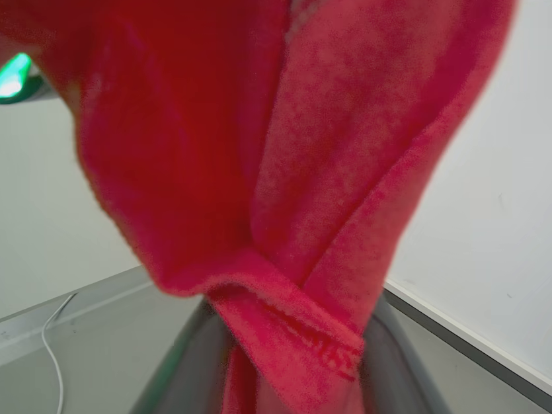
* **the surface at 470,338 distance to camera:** 26 inches.
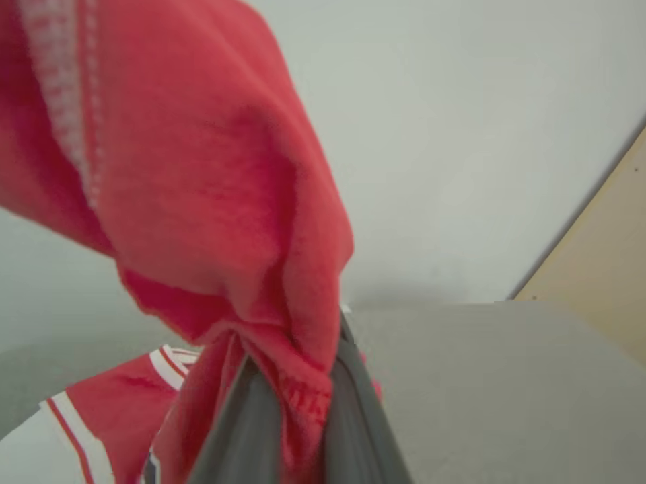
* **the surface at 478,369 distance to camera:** 15 inches.
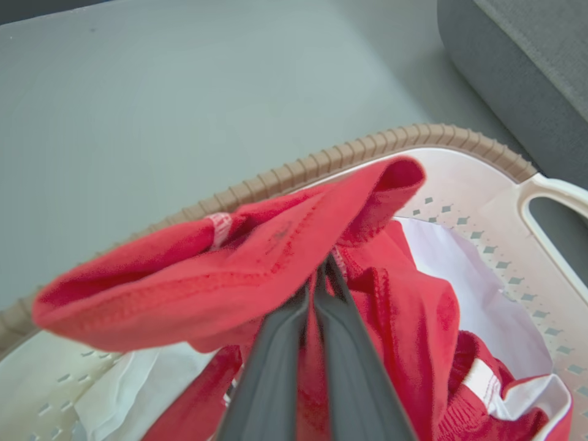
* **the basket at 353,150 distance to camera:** 6 inches.
